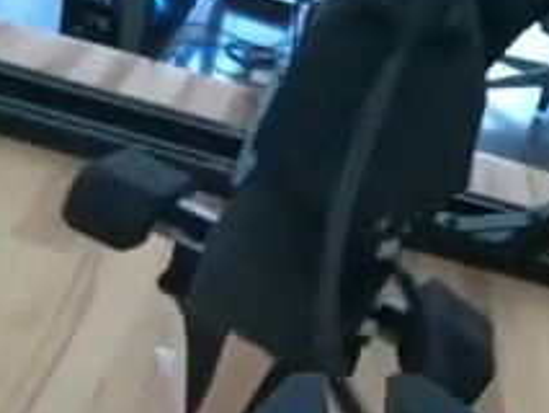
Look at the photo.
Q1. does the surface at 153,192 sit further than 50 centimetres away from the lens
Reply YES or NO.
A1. NO

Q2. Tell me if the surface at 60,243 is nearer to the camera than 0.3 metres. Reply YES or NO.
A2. NO

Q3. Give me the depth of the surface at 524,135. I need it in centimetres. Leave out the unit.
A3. 305.5

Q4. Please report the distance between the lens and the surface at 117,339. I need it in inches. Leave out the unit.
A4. 17.9

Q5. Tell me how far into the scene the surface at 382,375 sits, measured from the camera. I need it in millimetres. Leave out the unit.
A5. 476

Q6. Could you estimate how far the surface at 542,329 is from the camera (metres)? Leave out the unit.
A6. 0.553

